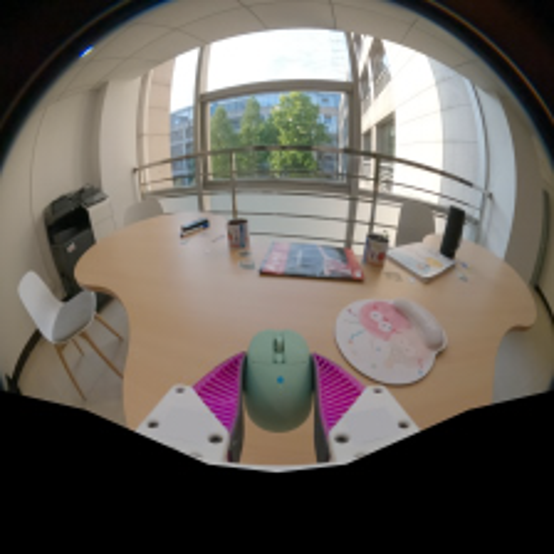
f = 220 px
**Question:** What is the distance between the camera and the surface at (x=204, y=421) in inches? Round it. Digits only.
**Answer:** 3

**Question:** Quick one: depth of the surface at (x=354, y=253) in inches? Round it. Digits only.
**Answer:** 27

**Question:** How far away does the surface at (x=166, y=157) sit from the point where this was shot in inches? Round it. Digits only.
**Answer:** 85

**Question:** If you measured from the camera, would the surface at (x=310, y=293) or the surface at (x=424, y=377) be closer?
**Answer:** surface at (x=424, y=377)

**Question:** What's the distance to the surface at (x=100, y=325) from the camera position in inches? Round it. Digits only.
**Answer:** 55

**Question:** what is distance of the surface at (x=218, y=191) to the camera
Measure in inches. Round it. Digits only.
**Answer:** 82

